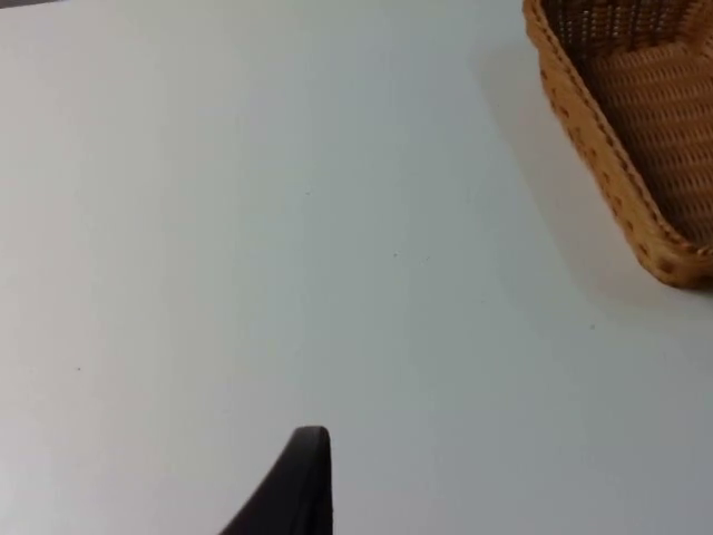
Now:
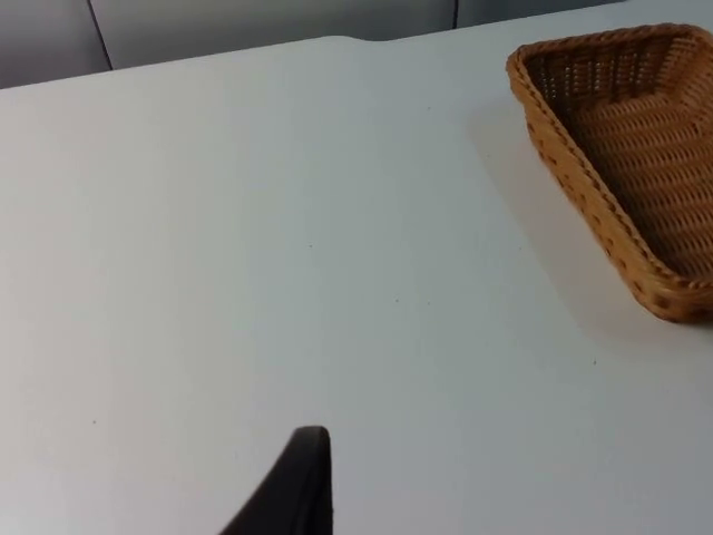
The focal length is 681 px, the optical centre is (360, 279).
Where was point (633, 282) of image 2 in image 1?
[638, 245]
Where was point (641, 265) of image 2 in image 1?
[649, 228]
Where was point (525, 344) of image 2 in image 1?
[524, 304]
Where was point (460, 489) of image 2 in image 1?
[451, 448]
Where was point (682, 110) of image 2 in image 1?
[701, 63]
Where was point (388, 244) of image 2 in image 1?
[389, 193]
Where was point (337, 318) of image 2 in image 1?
[333, 268]
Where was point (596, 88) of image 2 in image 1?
[614, 35]
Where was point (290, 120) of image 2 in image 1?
[291, 54]
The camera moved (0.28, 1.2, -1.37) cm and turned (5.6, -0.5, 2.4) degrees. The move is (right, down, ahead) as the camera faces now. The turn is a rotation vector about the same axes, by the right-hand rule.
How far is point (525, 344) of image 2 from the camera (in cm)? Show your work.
Match in image 1: (524, 304)
Lens distortion: small
Corrected for the turn = (524, 304) rotated by (-5.6, 0.5, -2.4) degrees = (534, 364)
Shift in y = 364 - 344 = 20 px
Pixels from centre = 364 - 279 = 85 px
Depth = (focal length * move down - pixels from centre * move ahead) / shift = (681 * 1.2 - 85 * (-1.37)) / 20 = (817.2 - (-116.45)) / 20 = 933.65 / 20 = 46.7 cm
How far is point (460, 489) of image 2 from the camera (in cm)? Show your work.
Match in image 1: (451, 448)
Lens distortion: small
Corrected for the turn = (451, 448) rotated by (-5.6, 0.5, -2.4) degrees = (468, 517)
Shift in y = 517 - 489 = 28 px
Pixels from centre = 517 - 279 = 238 px
Depth = (focal length * move down - pixels from centre * move ahead) / shift = (681 * 1.2 - 238 * (-1.37)) / 28 = (817.2 - (-326.06)) / 28 = 1143.26 / 28 = 40.8 cm
